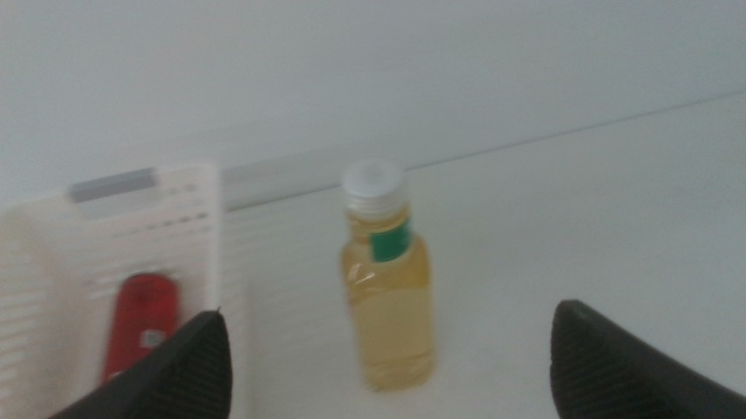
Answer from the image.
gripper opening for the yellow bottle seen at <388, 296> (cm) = 5.8
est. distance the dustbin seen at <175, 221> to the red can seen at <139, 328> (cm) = 9.7
